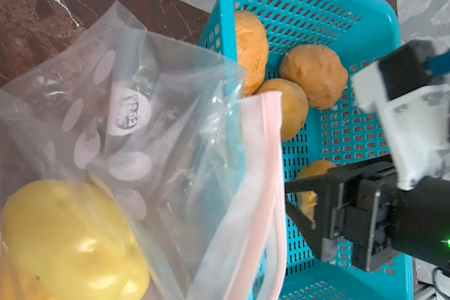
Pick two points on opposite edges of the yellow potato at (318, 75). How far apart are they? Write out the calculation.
Real size ≈ 8.3 cm
Endpoints: (292, 48), (340, 97)
Size in the image = sqrt((340 - 292)^2 + (97 - 48)^2) = 69 px
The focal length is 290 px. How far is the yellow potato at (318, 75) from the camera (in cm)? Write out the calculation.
Distance from the camera = focal length * real size / size in the image = 290 * 8.3 / 69 = 34.9 cm
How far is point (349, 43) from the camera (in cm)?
35.9
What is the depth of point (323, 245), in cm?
22.4
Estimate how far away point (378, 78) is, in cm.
20.5
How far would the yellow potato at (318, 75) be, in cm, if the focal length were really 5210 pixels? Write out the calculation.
Distance from the camera = focal length * real size / size in the image = 5210 * 8.3 / 69 = 626.7 cm
